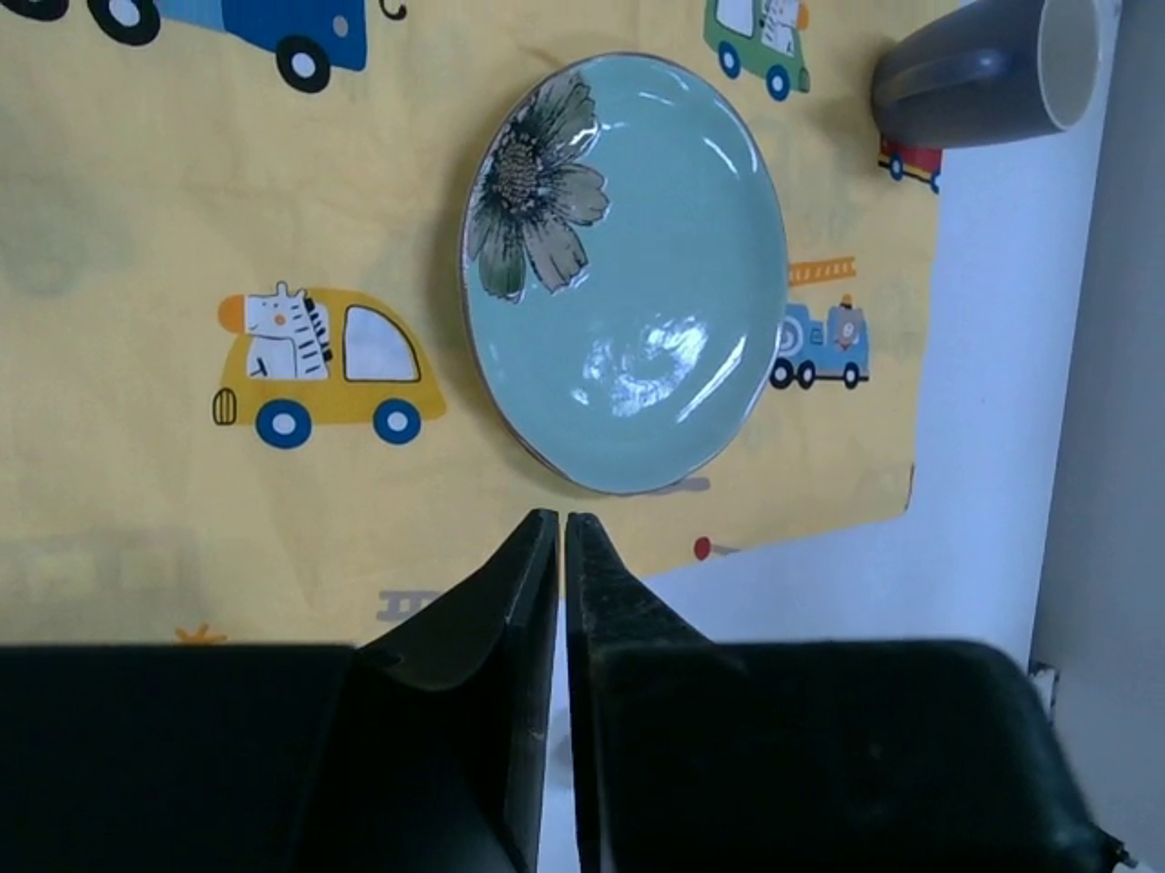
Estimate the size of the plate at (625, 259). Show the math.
True size ~ 19.5 cm
Opposite edges: (605, 55), (644, 490)
Size in the image = sqrt((644 - 605)**2 + (490 - 55)**2) = 437 px
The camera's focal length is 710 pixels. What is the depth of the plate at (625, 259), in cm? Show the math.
Distance from the camera = focal length * true size / size in the image = 710 * 19.5 / 437 = 31.7 cm
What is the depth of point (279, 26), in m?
0.241
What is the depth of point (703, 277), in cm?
37.0
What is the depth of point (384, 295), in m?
0.278
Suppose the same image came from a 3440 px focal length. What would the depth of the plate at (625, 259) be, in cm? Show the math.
Distance from the camera = focal length * true size / size in the image = 3440 * 19.5 / 437 = 153.5 cm
